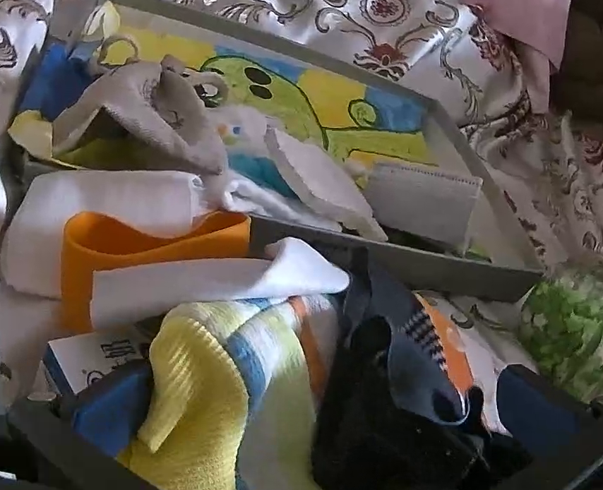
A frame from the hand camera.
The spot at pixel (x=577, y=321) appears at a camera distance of 309mm.
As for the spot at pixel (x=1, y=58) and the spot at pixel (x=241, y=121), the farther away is the spot at pixel (x=241, y=121).
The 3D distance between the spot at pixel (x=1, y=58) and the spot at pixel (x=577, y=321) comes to 384mm.
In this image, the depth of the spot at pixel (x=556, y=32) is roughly 719mm.
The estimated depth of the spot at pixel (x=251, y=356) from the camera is 151mm.
